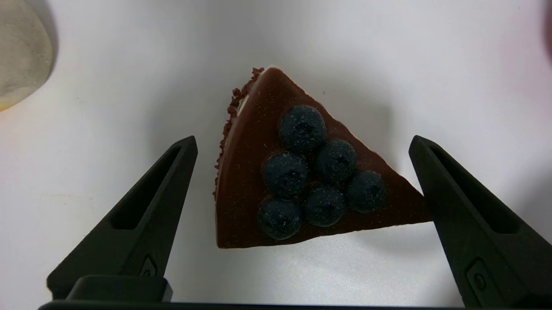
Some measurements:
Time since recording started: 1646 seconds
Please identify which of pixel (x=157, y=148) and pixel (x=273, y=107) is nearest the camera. Pixel (x=273, y=107) is in front.
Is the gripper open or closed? The gripper is open.
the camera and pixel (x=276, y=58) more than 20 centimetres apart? nope
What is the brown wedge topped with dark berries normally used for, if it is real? Eating as a dessert
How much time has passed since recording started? 1646 seconds
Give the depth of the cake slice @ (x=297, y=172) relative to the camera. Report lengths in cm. Roughly 9.5 centimetres from the viewpoint.
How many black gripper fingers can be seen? Two
